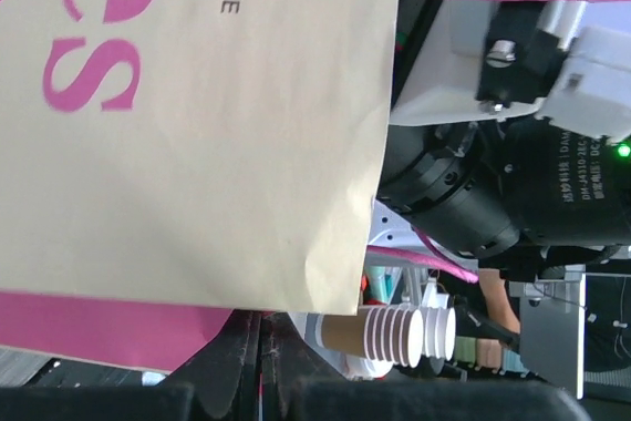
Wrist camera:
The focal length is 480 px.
Lining my fingers up with the paper bag at x=102, y=139 takes a sideways move of 37 mm left.
The forward offset of the paper bag at x=102, y=139 from the gripper's fingertips along the gripper's axis is 12 mm.
